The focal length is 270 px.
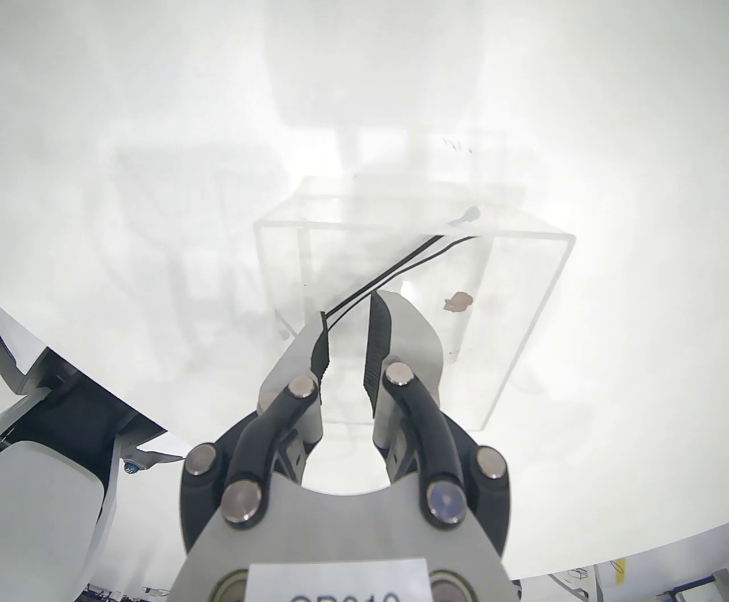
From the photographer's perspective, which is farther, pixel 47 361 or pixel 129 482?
pixel 129 482

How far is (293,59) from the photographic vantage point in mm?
91

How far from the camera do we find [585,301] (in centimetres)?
13.4

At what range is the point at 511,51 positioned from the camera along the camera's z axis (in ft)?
0.28

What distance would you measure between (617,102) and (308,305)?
159 mm

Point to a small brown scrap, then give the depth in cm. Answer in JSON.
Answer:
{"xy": [456, 303], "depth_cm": 14.2}

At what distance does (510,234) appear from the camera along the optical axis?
0.12 m

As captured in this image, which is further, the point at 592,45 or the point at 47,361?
the point at 47,361

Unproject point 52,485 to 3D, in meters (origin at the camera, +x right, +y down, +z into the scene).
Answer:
(-0.376, 0.229, 0.318)

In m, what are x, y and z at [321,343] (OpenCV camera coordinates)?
(-0.012, 0.017, 0.110)

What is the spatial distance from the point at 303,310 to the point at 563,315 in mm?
142

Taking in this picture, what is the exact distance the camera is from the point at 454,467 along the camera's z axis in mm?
62

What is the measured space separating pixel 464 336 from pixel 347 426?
112mm

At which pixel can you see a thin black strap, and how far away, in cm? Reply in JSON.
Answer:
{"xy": [416, 253], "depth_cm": 12.5}

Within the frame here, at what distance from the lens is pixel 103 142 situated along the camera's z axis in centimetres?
10.9

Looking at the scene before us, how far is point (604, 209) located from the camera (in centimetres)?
10.9

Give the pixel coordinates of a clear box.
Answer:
[530, 296]

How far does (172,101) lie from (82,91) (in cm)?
3.9

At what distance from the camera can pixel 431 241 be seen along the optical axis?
123 millimetres

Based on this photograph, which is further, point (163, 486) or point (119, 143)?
point (163, 486)
